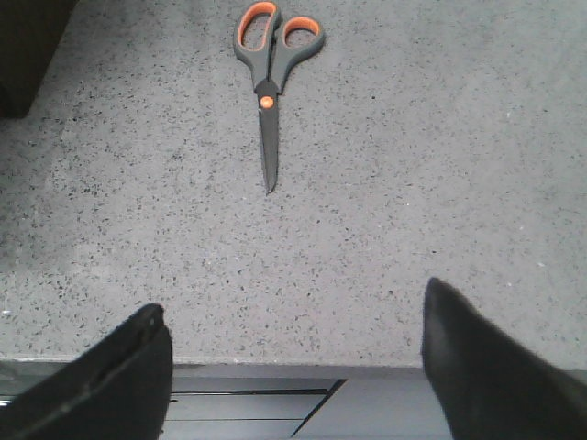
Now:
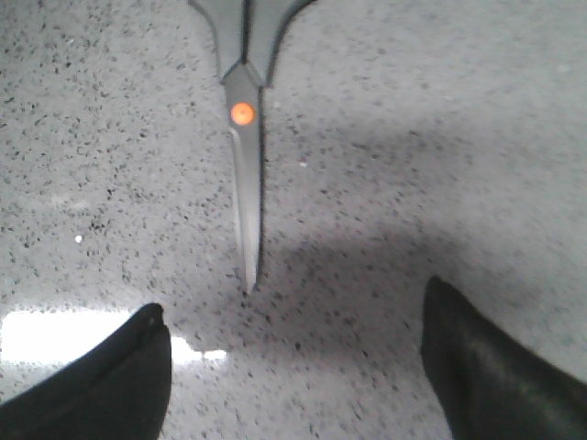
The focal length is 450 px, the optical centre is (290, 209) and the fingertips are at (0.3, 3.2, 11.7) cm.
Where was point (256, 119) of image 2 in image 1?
[275, 104]
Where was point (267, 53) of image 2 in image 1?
[282, 77]
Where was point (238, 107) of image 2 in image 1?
[264, 97]
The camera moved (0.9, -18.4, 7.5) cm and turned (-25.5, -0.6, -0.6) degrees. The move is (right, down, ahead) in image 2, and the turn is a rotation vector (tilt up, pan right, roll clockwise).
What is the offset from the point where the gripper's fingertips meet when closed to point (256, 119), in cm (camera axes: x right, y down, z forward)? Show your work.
In image 1: (275, 104)
Lens distortion: small
With the camera's turn undone = (275, 104) rotated by (25.5, 0.6, 0.6) degrees = (279, -151)
Parallax in y = -151 - 119 = -270 px
Pixels from centre = -151 - 209 = -360 px
Depth = (focal length * move down - pixels from centre * move ahead) / parallax = (450 * (-18.4) - (-360) * 7.5) / (-270) = (-8280 - (-2700)) / (-270) = -5580 / (-270) = 20.7 cm
Right of the camera = (x - centre x) * depth / focal length = (256 - 290) * 20.7 / 450 = -1.6 cm
Down from the camera = (y - centre y) * depth / focal length = (119 - 209) * 20.7 / 450 = -4.1 cm
Offset = (right, down, depth) - fingertips = (-1.6, -4.1, 20.7) - (0.3, 3.2, 11.7) = (-1.9, -7.3, 9.0) cm
Between the fingers? no
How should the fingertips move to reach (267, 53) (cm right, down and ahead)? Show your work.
In image 1: (282, 77)
Lens distortion: small
With the camera's turn undone = (282, 77) rotated by (25.5, 0.6, 0.6) degrees = (288, -194)
Parallax in y = -194 - 53 = -247 px
Pixels from centre = -194 - 209 = -403 px
Depth = (focal length * move down - pixels from centre * move ahead) / parallax = (450 * (-18.4) - (-403) * 7.5) / (-247) = (-8280 - (-3022.5)) / (-247) = -5257.5 / (-247) = 21.3 cm
Right of the camera = (x - centre x) * depth / focal length = (267 - 290) * 21.3 / 450 = -1.1 cm
Down from the camera = (y - centre y) * depth / focal length = (53 - 209) * 21.3 / 450 = -7.4 cm
Offset = (right, down, depth) - fingertips = (-1.1, -7.4, 21.3) - (0.3, 3.2, 11.7) = (-1.4, -10.6, 9.6) cm
Between the fingers? no
